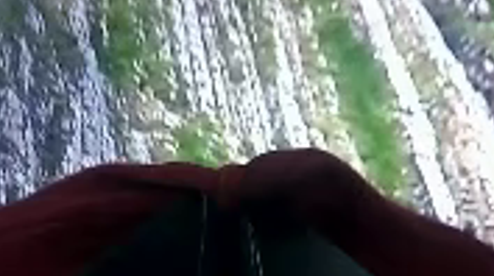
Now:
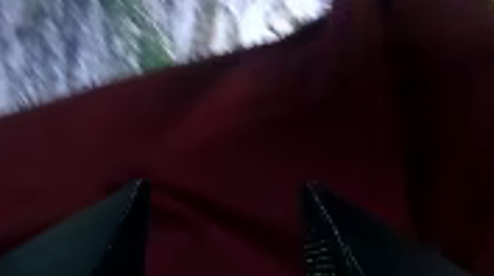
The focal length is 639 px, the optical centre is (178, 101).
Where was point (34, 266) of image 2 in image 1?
on the gripper
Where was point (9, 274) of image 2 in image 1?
on the gripper
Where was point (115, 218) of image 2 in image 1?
on the gripper
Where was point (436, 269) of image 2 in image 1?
on the gripper
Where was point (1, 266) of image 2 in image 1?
on the gripper
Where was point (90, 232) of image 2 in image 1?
on the gripper
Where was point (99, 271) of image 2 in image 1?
on the gripper
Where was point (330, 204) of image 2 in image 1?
on the gripper
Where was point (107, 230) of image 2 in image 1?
on the gripper
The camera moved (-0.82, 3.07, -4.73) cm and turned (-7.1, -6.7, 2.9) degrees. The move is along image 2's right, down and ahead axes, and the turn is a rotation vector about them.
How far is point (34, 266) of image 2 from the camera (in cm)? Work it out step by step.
Same point in image 1: it moves with the camera, so can't triangulate
Depth by eye ≈ 11.1 cm
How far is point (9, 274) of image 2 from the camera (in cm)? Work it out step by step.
Same point in image 1: it moves with the camera, so can't triangulate
Depth by eye ≈ 10.7 cm
